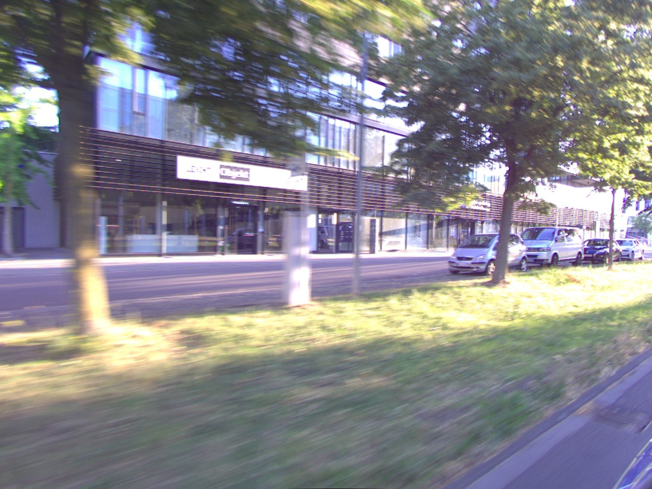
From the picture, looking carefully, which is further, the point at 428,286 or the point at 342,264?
the point at 342,264

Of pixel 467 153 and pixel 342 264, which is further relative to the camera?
pixel 342 264

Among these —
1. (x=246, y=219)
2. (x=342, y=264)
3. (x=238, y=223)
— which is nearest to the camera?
(x=342, y=264)

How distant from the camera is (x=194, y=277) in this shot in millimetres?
12485

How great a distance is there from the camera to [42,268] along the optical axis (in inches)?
524

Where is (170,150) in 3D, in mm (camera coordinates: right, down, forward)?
(-6979, -4046, 18381)

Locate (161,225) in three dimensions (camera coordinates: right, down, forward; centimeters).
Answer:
(-743, -82, 1849)

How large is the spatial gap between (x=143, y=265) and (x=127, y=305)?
7285 millimetres

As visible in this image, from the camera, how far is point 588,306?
7.79 m

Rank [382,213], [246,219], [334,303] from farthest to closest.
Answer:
[382,213] → [246,219] → [334,303]

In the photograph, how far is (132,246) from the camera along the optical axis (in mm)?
18891

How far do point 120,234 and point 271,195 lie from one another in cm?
768

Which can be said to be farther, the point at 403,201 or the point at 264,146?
the point at 403,201

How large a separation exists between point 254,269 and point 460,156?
8.51 metres

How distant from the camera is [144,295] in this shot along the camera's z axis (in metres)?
9.15

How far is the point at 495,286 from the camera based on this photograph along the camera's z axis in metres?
10.7

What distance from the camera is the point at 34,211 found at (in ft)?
78.8

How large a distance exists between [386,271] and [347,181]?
10.2m

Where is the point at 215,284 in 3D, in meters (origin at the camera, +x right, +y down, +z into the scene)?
(-2.99, 1.04, 11.10)

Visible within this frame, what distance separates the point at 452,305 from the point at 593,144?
20.2 feet

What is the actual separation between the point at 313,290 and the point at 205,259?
29.4ft

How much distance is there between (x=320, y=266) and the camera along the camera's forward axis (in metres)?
16.7

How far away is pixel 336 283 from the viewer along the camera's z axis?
1190 cm
